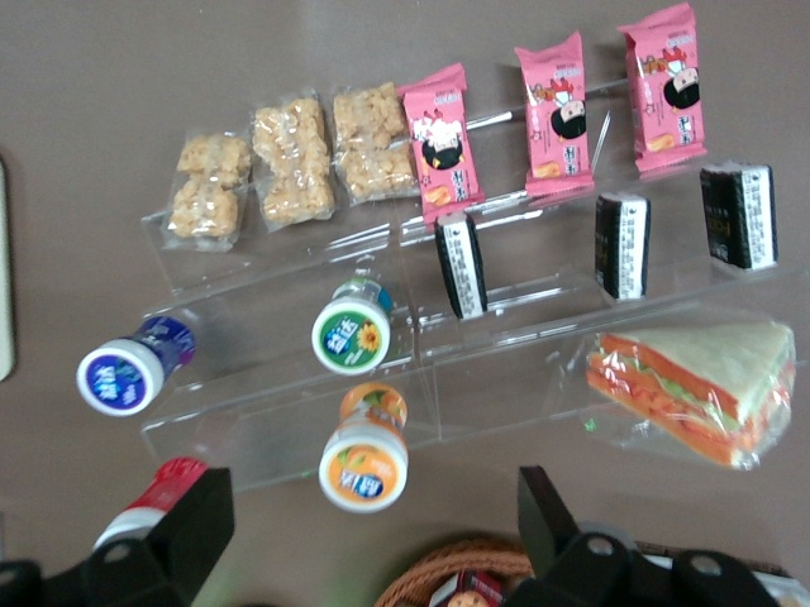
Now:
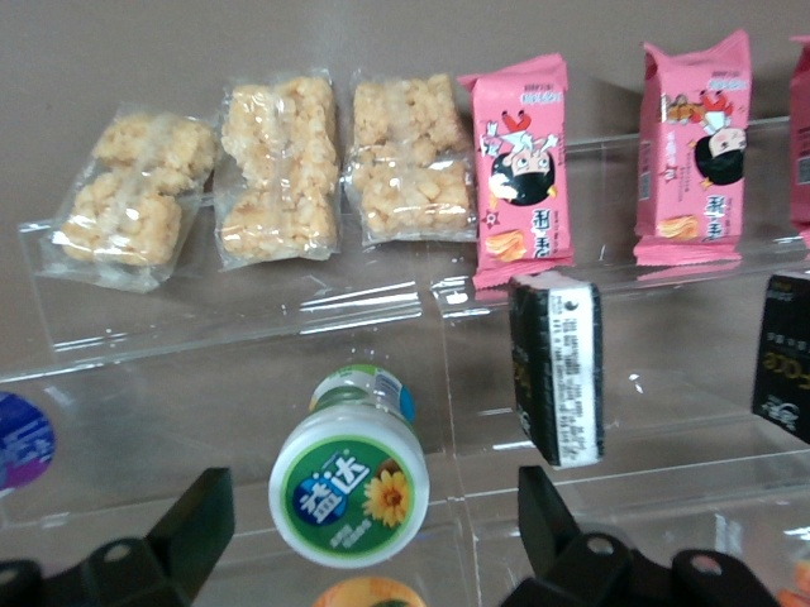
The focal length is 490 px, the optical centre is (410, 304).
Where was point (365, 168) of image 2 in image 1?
[346, 155]
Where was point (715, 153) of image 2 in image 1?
[565, 119]
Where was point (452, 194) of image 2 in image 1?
[401, 167]
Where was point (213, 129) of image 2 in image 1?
[246, 140]
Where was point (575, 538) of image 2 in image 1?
on the gripper
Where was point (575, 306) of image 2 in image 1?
[458, 232]
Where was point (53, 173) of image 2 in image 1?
[152, 182]
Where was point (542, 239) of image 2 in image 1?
[459, 189]
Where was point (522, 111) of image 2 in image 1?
[436, 110]
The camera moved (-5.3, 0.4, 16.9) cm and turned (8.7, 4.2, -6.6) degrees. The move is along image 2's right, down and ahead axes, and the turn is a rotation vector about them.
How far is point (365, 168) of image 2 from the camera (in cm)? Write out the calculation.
Same point in image 1: (346, 155)
Lens distortion: small
Corrected for the turn = (346, 155) rotated by (-8.7, -4.2, 6.6) degrees = (325, 224)
Shift in y = 224 - 168 = 56 px
Pixels from centre = 224 - 304 = -80 px
Depth = (focal length * move down - pixels from centre * move ahead) / shift = (490 * 0.4 - (-80) * 16.9) / 56 = (196 - (-1352)) / 56 = 1548 / 56 = 27.6 cm
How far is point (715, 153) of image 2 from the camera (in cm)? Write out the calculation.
Same point in image 1: (565, 119)
Lens distortion: small
Corrected for the turn = (565, 119) rotated by (-8.7, -4.2, 6.6) degrees = (536, 218)
Shift in x = 536 - 715 = -179 px
Pixels from centre = 536 - 410 = 126 px
Depth = (focal length * move right - pixels from centre * move ahead) / shift = (490 * (-5.3) - 126 * 16.9) / (-179) = (-2597 - 2129.4) / (-179) = -4726.4 / (-179) = 26.4 cm
